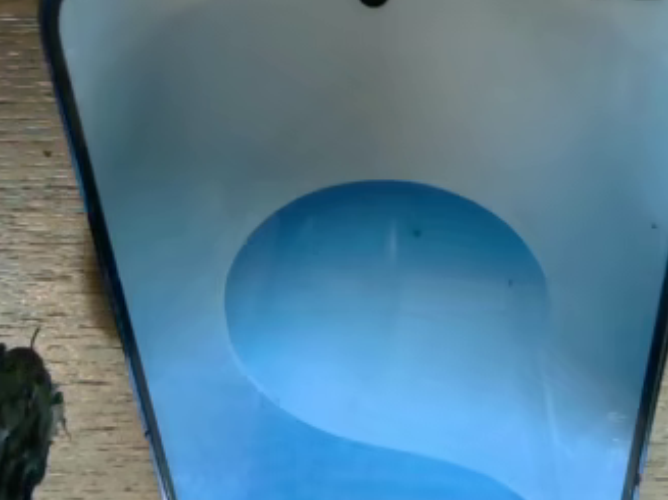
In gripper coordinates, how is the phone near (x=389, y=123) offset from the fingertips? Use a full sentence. From the current fingertip position, the phone is reached by moving 2 millimetres to the right, 41 millimetres up and 2 millimetres forward.
